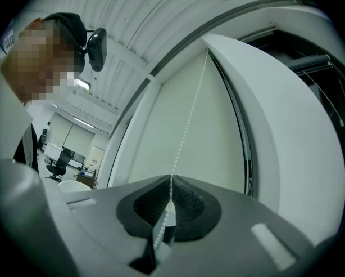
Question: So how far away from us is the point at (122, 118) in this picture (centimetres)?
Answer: 220.2 cm

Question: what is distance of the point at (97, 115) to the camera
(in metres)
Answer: 2.665 m

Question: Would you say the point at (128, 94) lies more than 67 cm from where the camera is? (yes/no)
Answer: yes

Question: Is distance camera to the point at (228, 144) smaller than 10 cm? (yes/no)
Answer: no

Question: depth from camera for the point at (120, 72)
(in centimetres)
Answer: 115.6 cm

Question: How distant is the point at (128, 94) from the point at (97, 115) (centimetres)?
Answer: 224.1 cm

